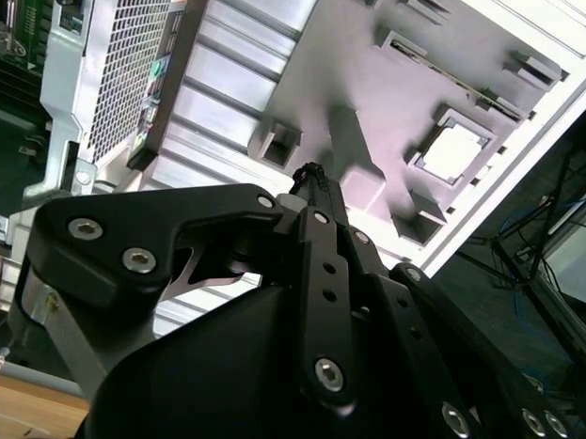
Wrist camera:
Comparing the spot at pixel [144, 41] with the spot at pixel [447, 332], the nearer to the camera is the spot at pixel [447, 332].
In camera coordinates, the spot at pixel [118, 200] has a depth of 87 millimeters.
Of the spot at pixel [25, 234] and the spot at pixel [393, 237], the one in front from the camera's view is the spot at pixel [25, 234].
